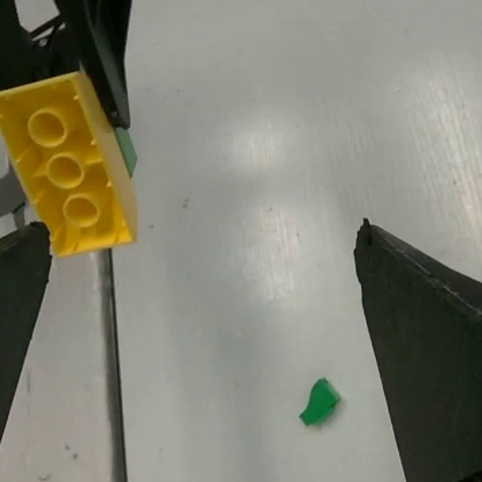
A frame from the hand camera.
<question>Does the yellow lego at (53, 124) measure less than 0.68 inches from side to side? Write 1 for yes and 0 for no.</question>
<answer>0</answer>
<question>What length does the yellow lego at (53, 124) have?</question>
<answer>2.5 inches</answer>
<question>Find the depth of the yellow lego at (53, 124).</question>
<answer>7.0 inches</answer>
